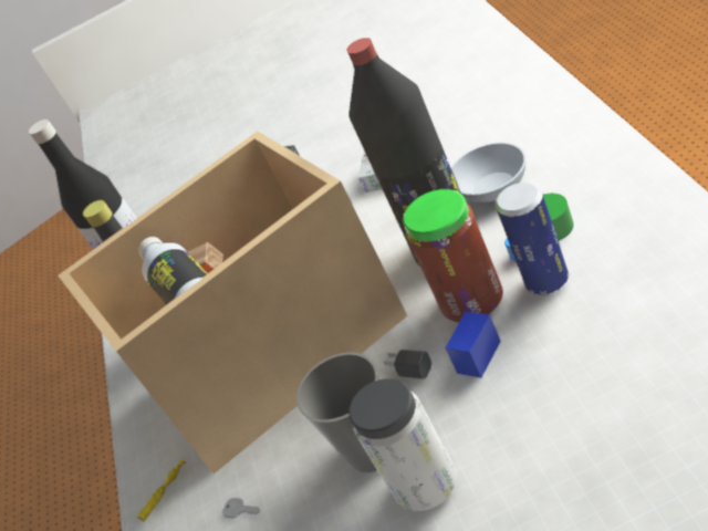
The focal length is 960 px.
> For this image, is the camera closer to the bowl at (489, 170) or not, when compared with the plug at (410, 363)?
no
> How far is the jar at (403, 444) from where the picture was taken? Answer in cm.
90cm
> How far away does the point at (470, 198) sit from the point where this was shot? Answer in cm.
126cm
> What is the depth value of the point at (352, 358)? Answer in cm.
102cm
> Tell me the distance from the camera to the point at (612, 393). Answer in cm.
99cm
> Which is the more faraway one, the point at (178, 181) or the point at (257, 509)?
the point at (178, 181)
